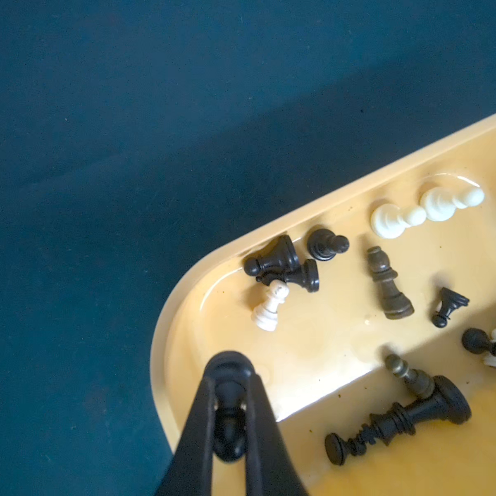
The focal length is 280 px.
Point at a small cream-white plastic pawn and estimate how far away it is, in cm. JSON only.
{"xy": [265, 312], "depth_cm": 16.7}
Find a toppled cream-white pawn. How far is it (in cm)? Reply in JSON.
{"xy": [442, 202], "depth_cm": 17.5}
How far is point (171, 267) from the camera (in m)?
0.175
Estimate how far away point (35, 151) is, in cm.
17.1
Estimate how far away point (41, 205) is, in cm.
17.0
